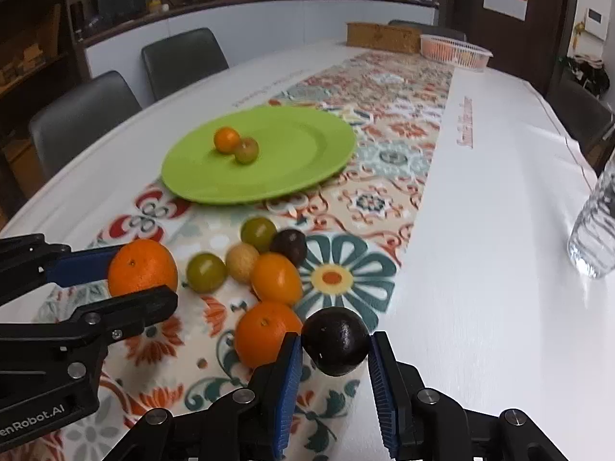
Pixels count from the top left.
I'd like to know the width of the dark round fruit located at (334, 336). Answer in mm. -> 25
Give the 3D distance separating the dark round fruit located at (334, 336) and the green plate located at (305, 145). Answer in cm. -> 26
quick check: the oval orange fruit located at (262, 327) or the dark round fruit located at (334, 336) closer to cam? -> dark round fruit
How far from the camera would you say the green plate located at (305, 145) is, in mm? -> 317
